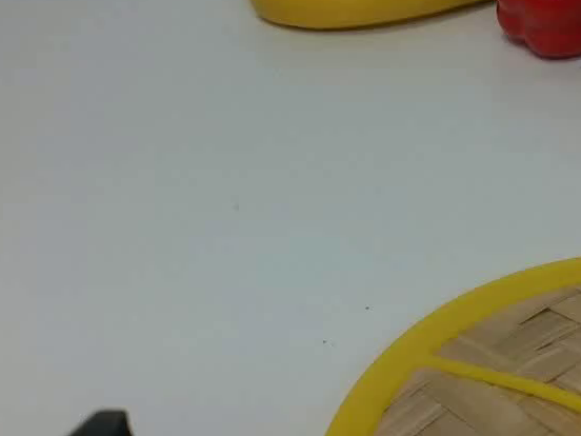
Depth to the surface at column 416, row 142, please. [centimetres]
About 39 centimetres.
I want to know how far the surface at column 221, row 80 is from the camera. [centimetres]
About 45 centimetres.
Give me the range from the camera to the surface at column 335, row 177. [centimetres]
About 38 centimetres.
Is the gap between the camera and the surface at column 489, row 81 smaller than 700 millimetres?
Yep.
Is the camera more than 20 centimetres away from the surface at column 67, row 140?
Yep.
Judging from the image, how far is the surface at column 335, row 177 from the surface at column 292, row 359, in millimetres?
About 101 millimetres.
